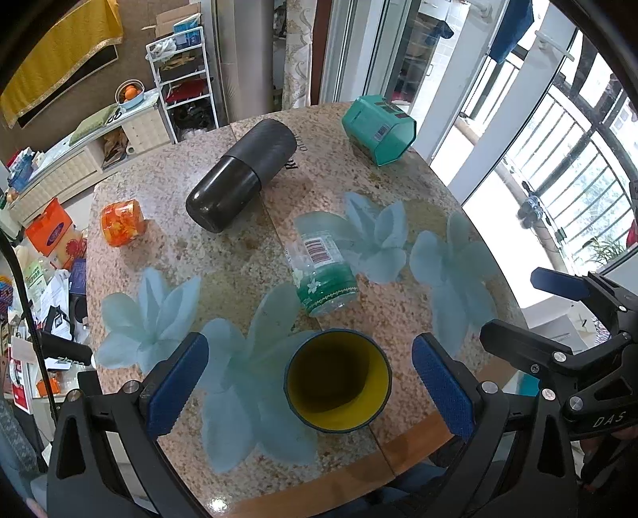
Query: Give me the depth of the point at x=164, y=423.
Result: About 6.2 cm
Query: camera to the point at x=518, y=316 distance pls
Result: About 30.6 cm
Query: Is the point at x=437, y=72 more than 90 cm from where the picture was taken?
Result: Yep
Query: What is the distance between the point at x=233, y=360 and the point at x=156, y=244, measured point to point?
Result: About 20.2 cm
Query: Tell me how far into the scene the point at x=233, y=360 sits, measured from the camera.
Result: About 25.6 cm
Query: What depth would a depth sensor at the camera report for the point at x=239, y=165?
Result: About 28.1 cm
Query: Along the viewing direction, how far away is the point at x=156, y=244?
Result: About 30.4 cm
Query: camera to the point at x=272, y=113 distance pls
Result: About 44.4 cm
